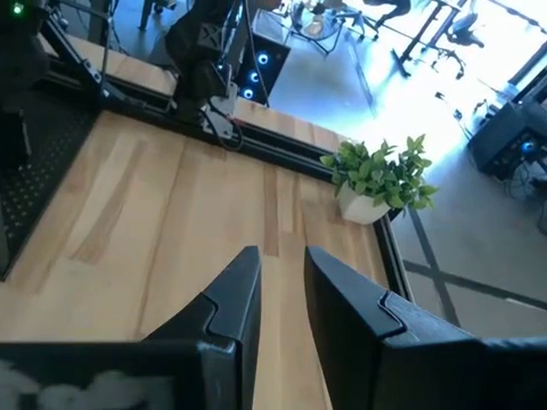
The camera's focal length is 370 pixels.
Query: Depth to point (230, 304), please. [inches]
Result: roughly 3 in
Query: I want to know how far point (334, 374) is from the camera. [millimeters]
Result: roughly 82 mm
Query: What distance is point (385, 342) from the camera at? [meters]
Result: roughly 0.06 m
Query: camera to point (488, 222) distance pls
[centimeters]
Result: roughly 271 cm
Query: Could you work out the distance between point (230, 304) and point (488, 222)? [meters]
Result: roughly 3.05 m
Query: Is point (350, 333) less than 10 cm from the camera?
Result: yes
